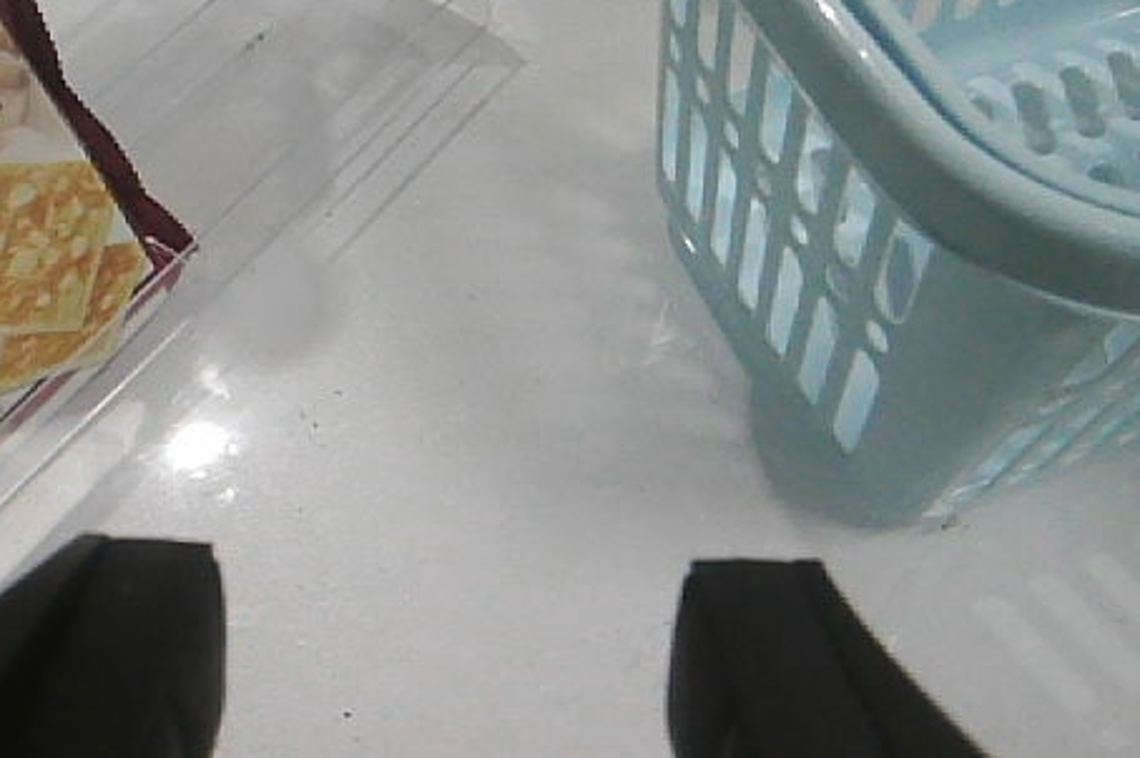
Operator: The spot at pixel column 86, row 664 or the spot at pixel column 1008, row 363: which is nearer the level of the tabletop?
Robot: The spot at pixel column 1008, row 363.
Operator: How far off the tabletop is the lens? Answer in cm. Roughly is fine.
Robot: About 36 cm.
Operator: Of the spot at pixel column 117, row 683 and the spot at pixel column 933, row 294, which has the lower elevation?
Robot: The spot at pixel column 933, row 294.
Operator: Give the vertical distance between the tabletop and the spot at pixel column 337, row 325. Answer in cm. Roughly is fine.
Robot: About 0 cm.
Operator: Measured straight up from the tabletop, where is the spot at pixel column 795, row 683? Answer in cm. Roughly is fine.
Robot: About 27 cm.
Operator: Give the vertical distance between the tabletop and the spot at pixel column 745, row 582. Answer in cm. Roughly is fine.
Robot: About 26 cm.
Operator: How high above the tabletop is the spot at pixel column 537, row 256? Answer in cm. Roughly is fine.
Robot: About 0 cm.
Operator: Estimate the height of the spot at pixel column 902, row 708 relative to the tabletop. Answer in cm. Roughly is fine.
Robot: About 27 cm.
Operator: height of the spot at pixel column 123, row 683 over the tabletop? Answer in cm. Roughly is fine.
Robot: About 27 cm.
